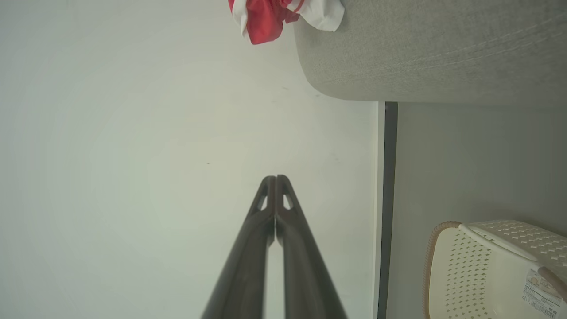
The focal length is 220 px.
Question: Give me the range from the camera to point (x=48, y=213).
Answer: Approximately 57.2 cm.

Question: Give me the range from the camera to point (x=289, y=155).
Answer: Approximately 63.6 cm.

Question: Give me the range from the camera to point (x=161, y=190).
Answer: Approximately 60.3 cm.

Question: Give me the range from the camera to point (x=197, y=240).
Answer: Approximately 66.0 cm.

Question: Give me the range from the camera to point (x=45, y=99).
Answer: Approximately 49.8 cm.

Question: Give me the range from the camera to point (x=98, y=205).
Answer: Approximately 58.8 cm.

